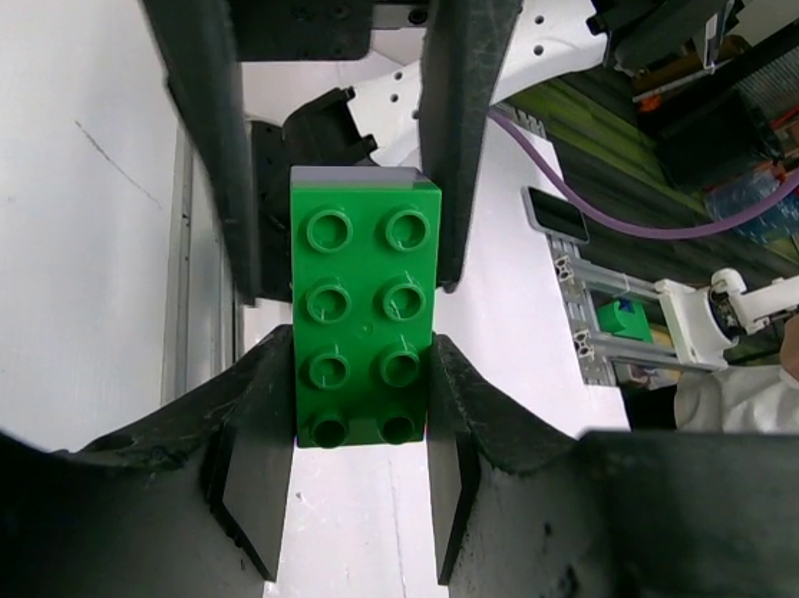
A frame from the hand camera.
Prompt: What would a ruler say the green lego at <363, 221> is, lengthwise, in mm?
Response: 67 millimetres

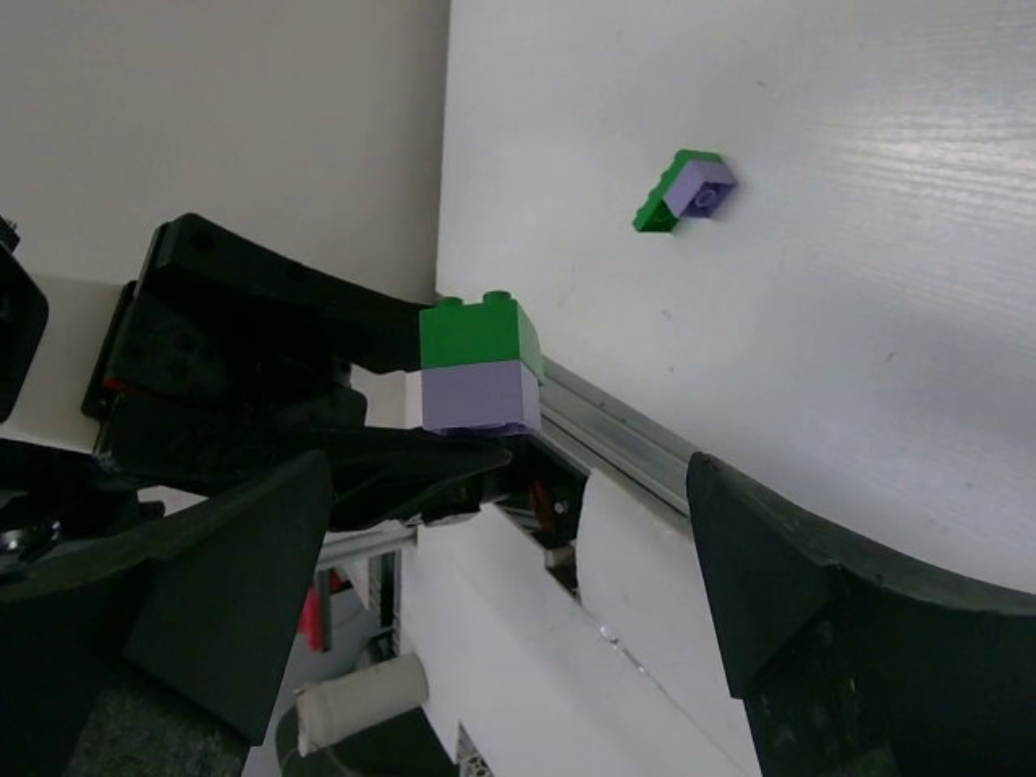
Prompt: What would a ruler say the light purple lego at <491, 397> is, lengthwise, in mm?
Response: 37 millimetres

